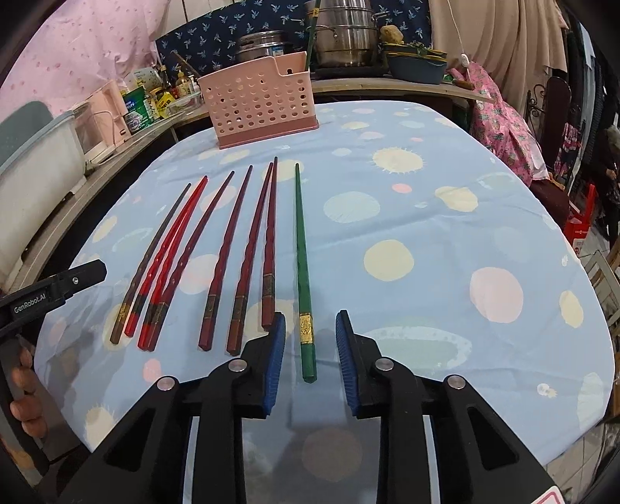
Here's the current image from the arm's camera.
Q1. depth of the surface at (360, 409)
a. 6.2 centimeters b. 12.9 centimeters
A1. a. 6.2 centimeters

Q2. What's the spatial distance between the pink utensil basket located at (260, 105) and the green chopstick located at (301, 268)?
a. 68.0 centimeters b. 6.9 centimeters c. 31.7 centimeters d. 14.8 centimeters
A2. c. 31.7 centimeters

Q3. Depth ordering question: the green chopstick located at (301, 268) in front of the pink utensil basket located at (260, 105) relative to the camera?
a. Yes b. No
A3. a. Yes

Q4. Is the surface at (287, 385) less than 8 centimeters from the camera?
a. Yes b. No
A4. b. No

